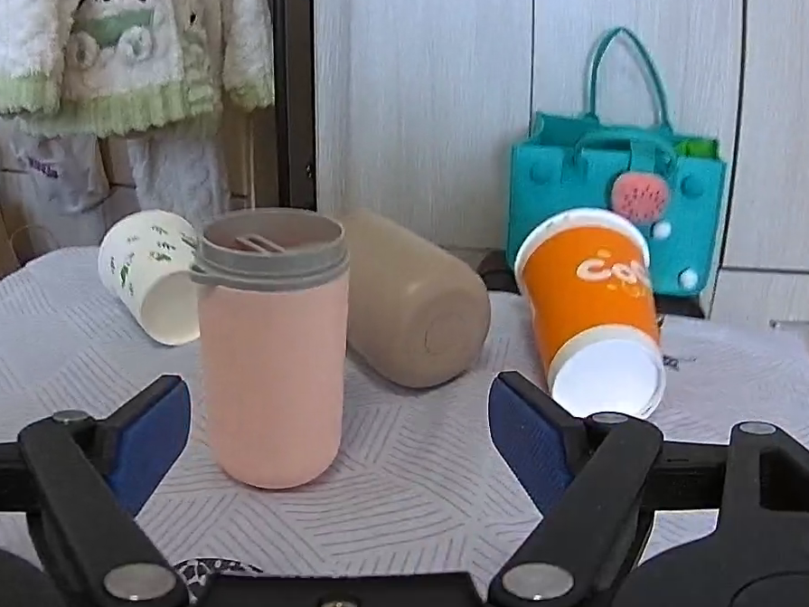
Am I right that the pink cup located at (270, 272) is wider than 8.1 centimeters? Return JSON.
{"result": false}
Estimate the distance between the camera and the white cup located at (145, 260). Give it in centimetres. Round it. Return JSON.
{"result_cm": 41}
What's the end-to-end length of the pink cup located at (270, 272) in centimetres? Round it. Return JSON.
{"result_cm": 12}
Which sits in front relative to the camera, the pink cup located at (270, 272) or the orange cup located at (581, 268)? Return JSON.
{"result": "pink cup"}
